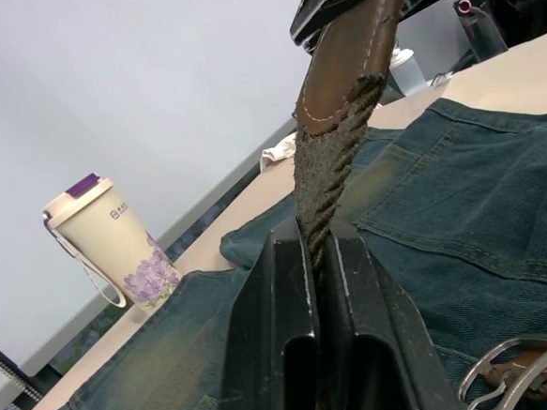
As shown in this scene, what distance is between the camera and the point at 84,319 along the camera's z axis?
64.4cm

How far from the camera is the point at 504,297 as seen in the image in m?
0.184

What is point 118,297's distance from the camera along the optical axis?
0.475m

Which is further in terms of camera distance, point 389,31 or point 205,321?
point 205,321

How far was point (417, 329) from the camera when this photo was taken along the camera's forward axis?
0.198 feet

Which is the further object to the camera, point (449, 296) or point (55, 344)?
point (55, 344)

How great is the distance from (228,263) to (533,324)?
13.35 inches

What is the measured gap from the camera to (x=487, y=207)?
251mm

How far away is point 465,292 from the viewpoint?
0.201 meters

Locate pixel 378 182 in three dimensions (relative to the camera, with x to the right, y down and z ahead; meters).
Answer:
(0.107, -0.023, 0.373)

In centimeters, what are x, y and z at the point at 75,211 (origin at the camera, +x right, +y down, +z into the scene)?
(-22.5, 0.7, 41.8)

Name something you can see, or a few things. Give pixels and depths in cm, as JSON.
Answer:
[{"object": "silver buckle", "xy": [504, 370], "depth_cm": 14.5}]

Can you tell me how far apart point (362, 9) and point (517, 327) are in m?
0.159

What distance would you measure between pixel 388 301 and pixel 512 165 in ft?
0.868

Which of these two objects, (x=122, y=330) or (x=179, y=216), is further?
(x=179, y=216)

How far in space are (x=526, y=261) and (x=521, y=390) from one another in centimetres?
8.5

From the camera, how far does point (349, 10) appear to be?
80mm

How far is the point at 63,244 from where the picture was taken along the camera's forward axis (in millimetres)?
439
